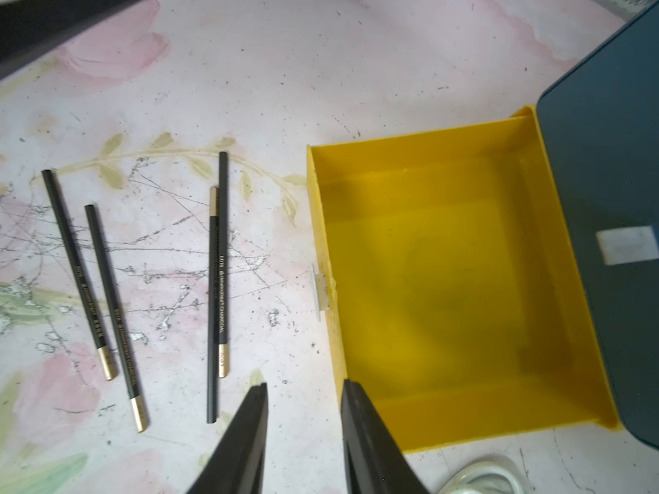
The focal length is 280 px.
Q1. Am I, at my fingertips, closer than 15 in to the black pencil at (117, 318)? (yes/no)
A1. yes

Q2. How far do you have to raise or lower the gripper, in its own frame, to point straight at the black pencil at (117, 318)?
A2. down 2.5 in

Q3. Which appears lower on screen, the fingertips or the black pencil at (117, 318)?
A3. the fingertips

